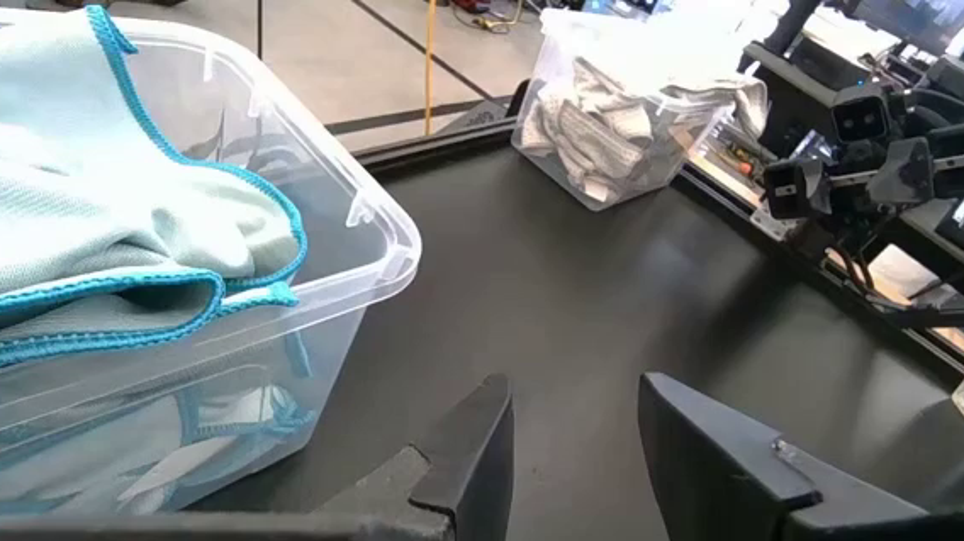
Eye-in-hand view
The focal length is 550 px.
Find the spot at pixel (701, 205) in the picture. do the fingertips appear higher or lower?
Lower.
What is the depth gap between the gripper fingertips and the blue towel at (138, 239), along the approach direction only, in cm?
Approx. 6.0 centimeters.
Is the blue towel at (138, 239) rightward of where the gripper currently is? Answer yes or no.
No.
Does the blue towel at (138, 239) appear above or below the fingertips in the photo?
Above.
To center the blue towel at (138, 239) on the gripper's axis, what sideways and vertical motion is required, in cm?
Left: 12.3 centimeters / up: 2.0 centimeters.
